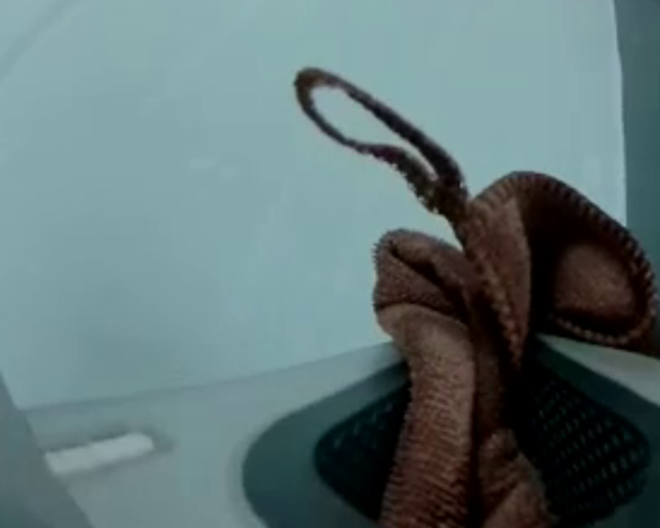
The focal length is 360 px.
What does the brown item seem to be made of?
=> It seems to be made of a soft, textured fabric, like a towel.
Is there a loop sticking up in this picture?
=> Yes, there is.
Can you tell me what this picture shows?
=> A brown cloth with a hanging loop is bunched up over a dark, mesh-like opening in a pale surface, with a plain pale blue-green area behind it.
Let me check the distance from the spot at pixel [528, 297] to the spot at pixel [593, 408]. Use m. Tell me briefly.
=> Straight line: 0.030 m.
